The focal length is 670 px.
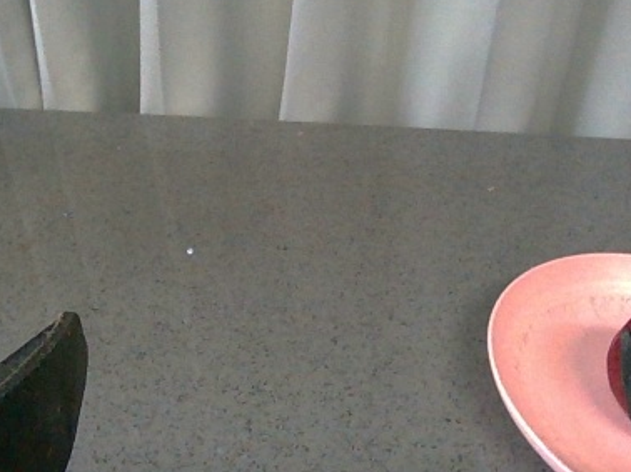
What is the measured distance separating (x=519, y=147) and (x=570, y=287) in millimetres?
245

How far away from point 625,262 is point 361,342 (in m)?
0.201

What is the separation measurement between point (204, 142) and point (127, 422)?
0.356 m

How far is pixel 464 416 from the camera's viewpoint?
39.9 centimetres

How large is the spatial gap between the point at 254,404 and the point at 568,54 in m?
0.492

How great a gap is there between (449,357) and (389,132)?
32.8 cm

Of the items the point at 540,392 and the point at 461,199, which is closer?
the point at 540,392

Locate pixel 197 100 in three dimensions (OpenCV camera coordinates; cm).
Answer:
(-12.8, -14.7, 71.4)

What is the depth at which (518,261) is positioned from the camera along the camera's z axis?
20.73 inches

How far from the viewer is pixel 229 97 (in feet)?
2.357

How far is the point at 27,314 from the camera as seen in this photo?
45.9 cm

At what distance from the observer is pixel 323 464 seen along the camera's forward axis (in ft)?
1.209

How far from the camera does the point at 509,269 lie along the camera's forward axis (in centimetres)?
51.6

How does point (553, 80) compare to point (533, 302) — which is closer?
point (533, 302)

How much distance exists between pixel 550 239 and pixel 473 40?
0.724ft

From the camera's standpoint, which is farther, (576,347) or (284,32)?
(284,32)

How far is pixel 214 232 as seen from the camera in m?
0.547

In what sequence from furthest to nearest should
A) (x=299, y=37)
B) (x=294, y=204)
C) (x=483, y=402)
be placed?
1. (x=299, y=37)
2. (x=294, y=204)
3. (x=483, y=402)

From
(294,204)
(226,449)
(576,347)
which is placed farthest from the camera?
(294,204)

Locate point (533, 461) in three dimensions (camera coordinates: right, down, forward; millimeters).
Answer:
(119, 123, 375)

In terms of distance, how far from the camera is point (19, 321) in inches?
17.80

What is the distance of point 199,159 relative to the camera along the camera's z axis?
0.650 meters

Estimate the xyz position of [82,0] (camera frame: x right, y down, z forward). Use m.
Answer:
(-0.236, -0.238, 0.652)
